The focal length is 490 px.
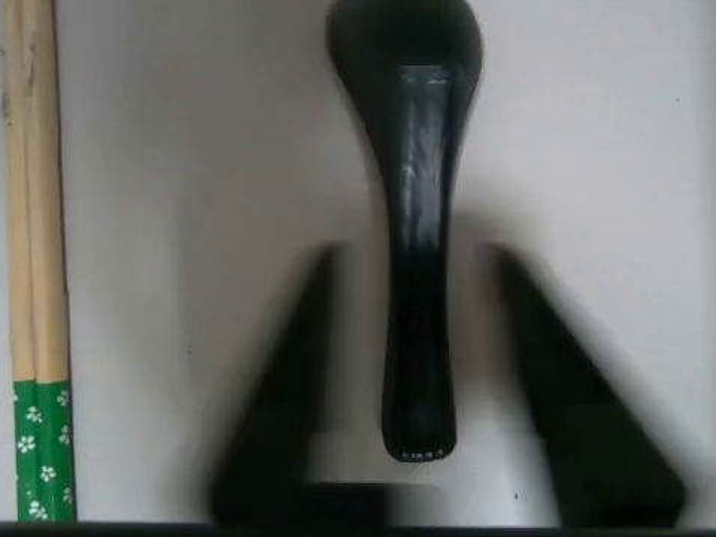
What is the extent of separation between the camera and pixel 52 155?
0.150 meters

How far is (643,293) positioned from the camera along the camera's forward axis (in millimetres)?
154

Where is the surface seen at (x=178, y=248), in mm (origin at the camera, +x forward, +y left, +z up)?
(154, 56, 6)

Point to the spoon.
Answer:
[410, 90]

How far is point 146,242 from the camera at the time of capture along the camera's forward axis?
154mm

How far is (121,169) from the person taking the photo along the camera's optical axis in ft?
0.502

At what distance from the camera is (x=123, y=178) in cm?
15.3

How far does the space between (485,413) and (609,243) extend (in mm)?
67

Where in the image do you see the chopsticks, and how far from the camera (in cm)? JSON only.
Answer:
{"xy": [33, 223], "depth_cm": 14.7}

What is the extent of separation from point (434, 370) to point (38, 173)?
12.9 centimetres

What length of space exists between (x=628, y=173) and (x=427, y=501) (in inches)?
4.76

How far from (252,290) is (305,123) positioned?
2.12 inches

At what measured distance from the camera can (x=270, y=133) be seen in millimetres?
150

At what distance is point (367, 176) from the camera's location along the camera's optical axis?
14.9 cm

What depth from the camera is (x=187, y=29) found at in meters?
0.149

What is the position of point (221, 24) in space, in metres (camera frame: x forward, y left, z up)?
(0.148, 0.041, 0.074)
